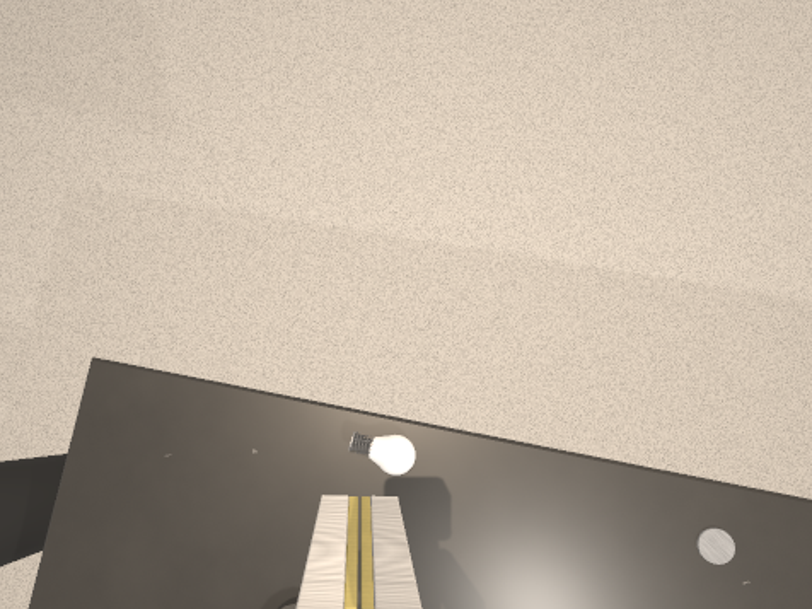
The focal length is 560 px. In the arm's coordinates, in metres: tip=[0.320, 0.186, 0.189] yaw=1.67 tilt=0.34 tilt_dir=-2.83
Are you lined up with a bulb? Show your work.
Bulb: pixel (386, 451)
Spot straight below the gripper: (381, 467)
Gap right in the picture ≈ 0.003 m
Gap up in the picture ≈ 0.009 m
Picture right, in the arm's axes = (cos(yaw), sin(yaw)) = (cos(1.67), sin(1.67)) = (-0.099, 0.995)
Picture up, in the arm's axes = (-sin(yaw), cos(yaw)) = (-0.995, -0.099)
Move = gap right × picture right + gap up × picture up = 0.003 × (-0.099, 0.995) + 0.009 × (-0.995, -0.099) = (-0.009, 0.002) m
Goal = tip + move = (0.320, 0.186) + (-0.009, 0.002) = (0.311, 0.188) m
Length of the move = √((-0.009)² + 0.002²) = 0.009 m
Lined up (within 0.02 m)? 0.009 < 0.02, so yes
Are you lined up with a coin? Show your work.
Coin: pixel (715, 546)
Spot straight below the gripper: (381, 467)
Gap right in the picture ≈ 0.175 m
Gap up in the picture ≈ -0.039 m
Picture right, in the arm's axes = (cos(yaw), sin(yaw)) = (cos(1.67), sin(1.67)) = (-0.099, 0.995)
Picture up, in the arm's axes = (-sin(yaw), cos(yaw)) = (-0.995, -0.099)
Move = gap right × picture right + gap up × picture up = 0.175 × (-0.099, 0.995) + (-0.039) × (-0.995, -0.099) = (0.021, 0.178) m
Goal = tip + move = (0.320, 0.186) + (0.021, 0.178) = (0.341, 0.364) m
Length of the move = √(0.021² + 0.178²) = 0.179 m
Lined up (within 0.02 m)? 0.179 ≥ 0.02, so no
